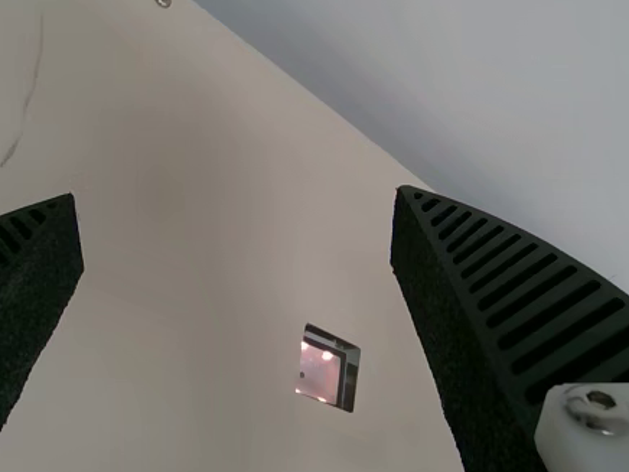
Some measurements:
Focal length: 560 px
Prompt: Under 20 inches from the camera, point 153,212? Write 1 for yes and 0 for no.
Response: 1

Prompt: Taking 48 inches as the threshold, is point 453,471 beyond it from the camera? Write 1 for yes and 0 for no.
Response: 0

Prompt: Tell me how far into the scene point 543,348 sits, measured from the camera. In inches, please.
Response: 3.2

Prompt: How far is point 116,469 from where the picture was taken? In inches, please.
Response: 11.9

